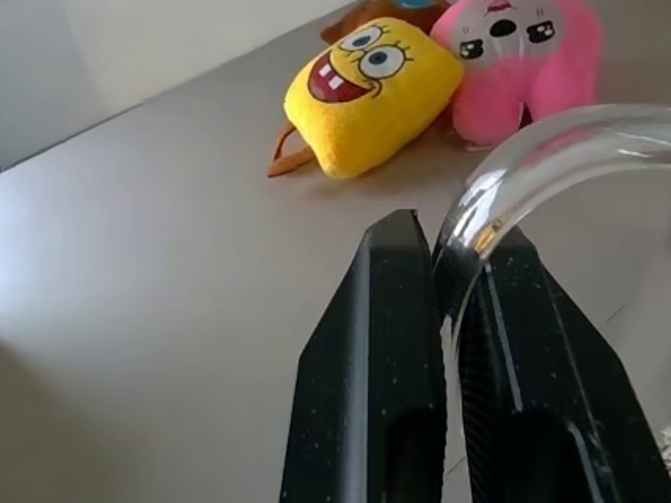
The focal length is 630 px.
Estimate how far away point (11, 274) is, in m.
0.345
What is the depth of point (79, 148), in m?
0.461
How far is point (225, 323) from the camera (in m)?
0.271
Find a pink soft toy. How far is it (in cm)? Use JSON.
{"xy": [527, 41], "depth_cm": 32.1}
